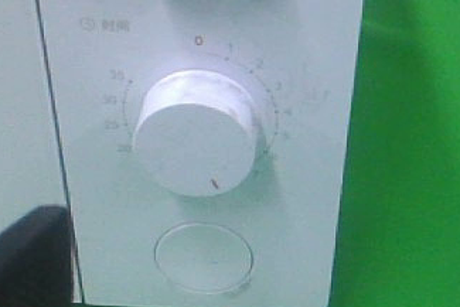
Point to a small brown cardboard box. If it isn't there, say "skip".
skip
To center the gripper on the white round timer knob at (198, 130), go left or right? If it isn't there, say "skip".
left
